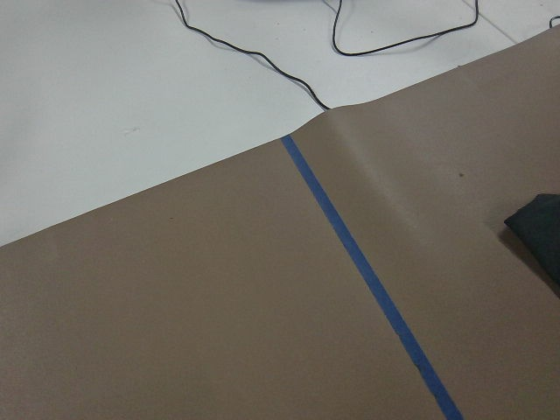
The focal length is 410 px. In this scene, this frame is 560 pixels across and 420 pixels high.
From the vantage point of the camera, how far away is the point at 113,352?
1.013ft

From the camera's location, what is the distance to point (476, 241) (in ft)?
1.074

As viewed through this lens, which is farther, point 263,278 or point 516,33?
point 516,33

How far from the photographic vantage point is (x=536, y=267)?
311 mm

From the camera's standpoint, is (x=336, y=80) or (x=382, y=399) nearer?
(x=382, y=399)

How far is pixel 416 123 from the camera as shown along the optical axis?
0.396 meters

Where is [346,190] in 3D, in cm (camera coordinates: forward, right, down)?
(36.4, 5.9, -2.0)

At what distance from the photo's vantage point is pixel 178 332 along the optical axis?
312mm

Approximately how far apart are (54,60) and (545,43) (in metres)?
0.702

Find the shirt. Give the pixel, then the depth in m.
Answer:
[537,233], 0.317 m

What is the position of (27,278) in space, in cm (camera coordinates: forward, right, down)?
(34.8, -21.7, 5.7)

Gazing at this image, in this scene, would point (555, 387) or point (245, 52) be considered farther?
point (245, 52)

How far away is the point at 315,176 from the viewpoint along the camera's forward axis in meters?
0.374

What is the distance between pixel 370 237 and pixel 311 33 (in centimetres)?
44.0

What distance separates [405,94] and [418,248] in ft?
0.575

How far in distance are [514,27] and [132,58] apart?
0.600 metres

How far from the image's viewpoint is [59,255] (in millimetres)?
356

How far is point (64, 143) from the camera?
56.9cm
